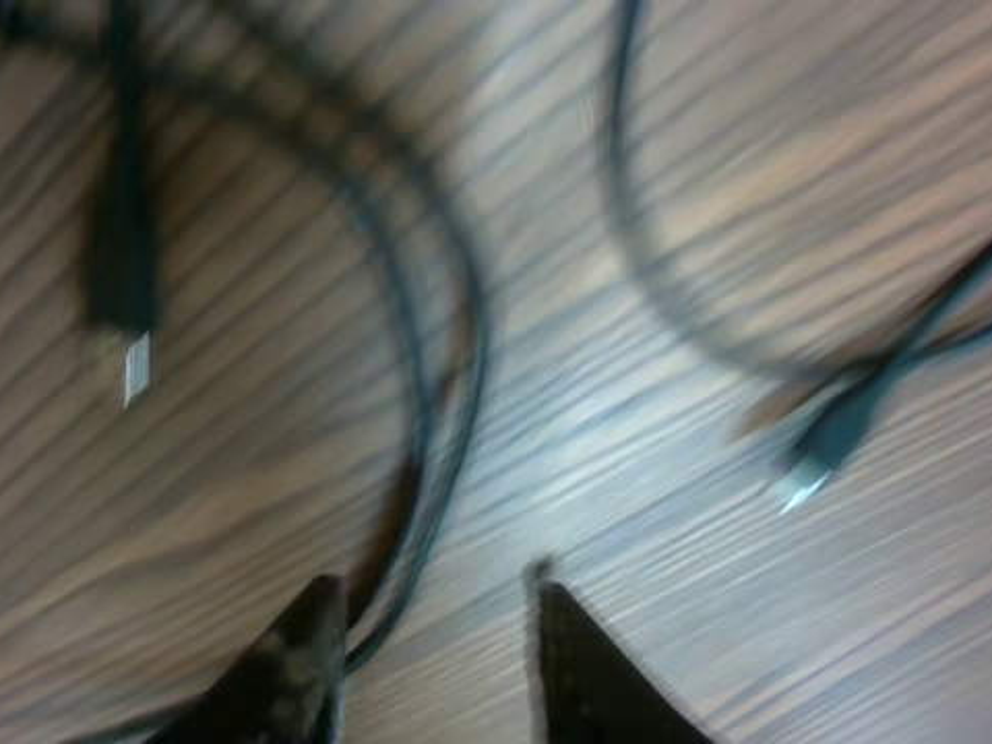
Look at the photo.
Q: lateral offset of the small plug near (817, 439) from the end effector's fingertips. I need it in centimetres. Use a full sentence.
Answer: In the left-right direction, the small plug near (817, 439) is displaced from the claw by 9.6 centimetres to the right.
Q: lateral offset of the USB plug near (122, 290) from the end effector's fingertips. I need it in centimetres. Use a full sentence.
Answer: In the left-right direction, the USB plug near (122, 290) is displaced from the claw by 6.6 centimetres to the left.
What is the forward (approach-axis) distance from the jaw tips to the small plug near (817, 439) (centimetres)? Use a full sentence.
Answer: For the fingertips to be even with the small plug near (817, 439), the arm must advance 7.7 centimetres.
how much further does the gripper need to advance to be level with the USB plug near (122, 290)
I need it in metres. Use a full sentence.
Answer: Looking down the gripper's axis, the fingertips are behind the USB plug near (122, 290) by 0.060 metres.
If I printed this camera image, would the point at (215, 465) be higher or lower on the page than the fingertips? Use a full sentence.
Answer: In the camera image, the point at (215, 465) appears higher than the fingertips.
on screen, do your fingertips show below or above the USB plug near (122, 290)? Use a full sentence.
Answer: The fingertips appear below the USB plug near (122, 290) in the frame.
